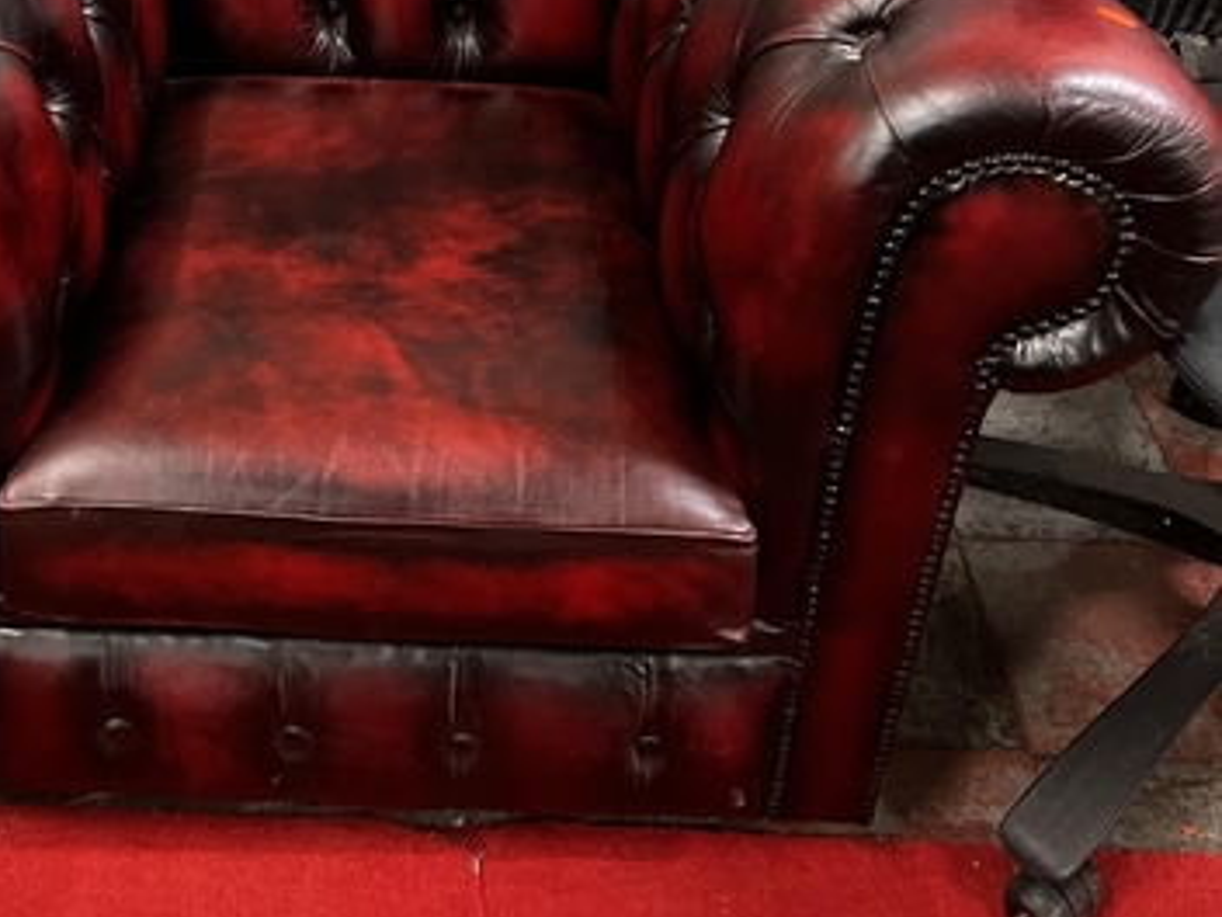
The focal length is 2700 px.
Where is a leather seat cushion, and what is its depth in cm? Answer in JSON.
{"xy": [383, 383], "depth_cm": 216.8}
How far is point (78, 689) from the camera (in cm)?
222.0
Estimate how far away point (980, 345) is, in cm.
203.3
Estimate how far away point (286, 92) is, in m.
2.533
